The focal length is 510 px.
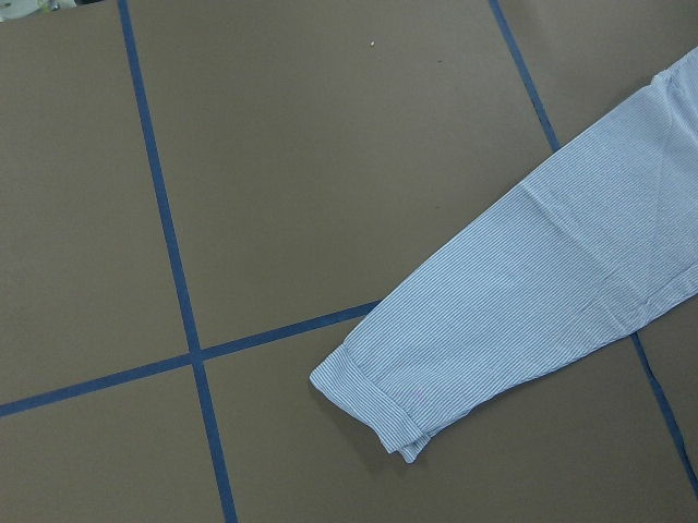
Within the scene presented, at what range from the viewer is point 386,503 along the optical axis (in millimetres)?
435

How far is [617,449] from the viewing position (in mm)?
457

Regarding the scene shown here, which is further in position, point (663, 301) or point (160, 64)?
point (160, 64)

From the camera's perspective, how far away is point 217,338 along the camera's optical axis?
1.513ft

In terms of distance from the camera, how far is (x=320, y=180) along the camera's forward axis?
506mm

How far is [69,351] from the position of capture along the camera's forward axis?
45.0 cm

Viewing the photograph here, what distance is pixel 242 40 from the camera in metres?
0.541

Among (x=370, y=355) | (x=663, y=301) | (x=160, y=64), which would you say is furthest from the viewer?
(x=160, y=64)

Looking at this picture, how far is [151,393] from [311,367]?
0.142 metres

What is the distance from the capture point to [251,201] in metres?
0.496

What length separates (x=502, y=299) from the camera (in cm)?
48.3

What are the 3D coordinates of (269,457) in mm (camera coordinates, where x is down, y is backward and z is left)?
(167, -439, 69)

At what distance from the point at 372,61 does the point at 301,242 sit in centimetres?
21.6

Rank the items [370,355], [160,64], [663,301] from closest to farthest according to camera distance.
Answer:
[370,355]
[663,301]
[160,64]

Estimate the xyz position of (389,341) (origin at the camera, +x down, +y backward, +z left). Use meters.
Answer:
(0.071, -0.466, -0.037)

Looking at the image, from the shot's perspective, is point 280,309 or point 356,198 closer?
point 280,309

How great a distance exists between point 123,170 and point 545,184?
421mm

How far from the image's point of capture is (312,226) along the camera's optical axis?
19.43 inches

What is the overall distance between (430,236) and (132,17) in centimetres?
39.3

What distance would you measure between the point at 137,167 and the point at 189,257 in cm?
10.7

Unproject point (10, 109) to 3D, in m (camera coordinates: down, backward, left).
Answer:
(-0.155, -0.505, 0.339)

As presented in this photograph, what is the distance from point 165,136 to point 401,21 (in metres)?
0.285

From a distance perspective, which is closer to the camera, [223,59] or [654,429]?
[654,429]
